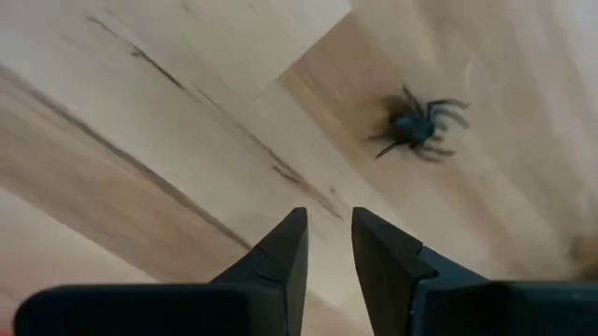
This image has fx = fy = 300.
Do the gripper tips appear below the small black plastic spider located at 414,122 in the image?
yes

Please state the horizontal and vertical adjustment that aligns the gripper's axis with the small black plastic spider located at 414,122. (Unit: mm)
right: 29 mm, up: 32 mm

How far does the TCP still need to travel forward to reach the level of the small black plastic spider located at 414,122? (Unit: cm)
about 1.3 cm

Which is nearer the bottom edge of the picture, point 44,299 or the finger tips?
point 44,299

